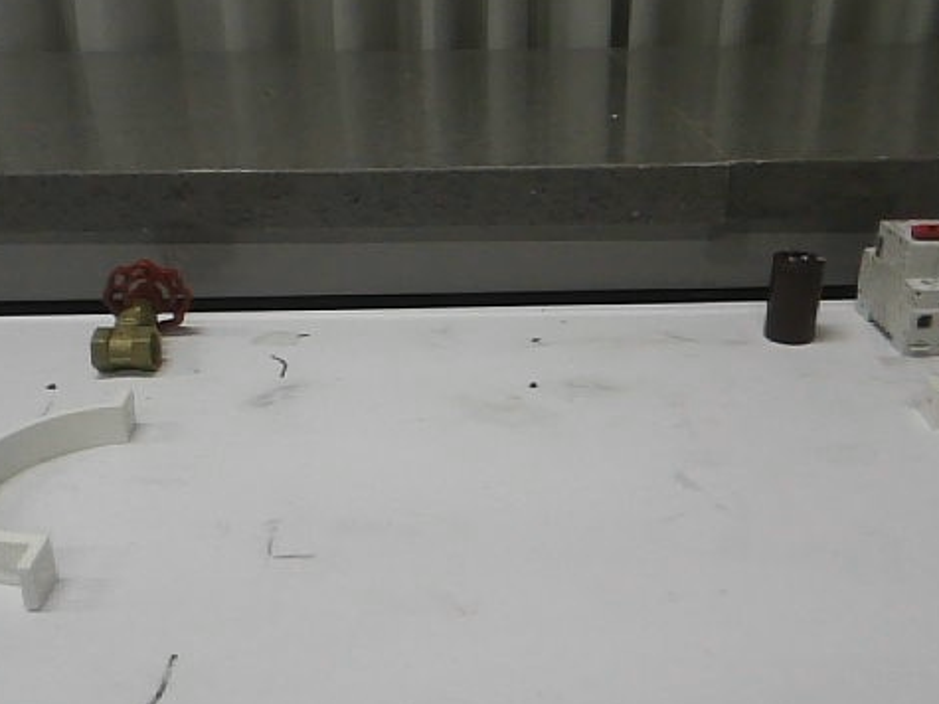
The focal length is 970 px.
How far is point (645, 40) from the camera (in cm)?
121.3
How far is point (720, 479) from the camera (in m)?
0.454
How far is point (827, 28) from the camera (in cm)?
122.7
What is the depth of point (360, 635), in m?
0.358
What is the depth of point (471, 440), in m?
0.497
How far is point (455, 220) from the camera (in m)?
0.629
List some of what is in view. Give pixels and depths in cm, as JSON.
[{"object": "brass valve red handwheel", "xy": [145, 295], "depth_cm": 60.0}, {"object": "dark brown cylindrical coupling", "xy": [793, 277], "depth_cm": 57.6}]
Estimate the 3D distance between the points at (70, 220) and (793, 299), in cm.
45.7
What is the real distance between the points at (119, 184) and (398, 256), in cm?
18.3
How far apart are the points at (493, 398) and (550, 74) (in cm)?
84.7
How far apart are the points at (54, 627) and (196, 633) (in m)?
0.055
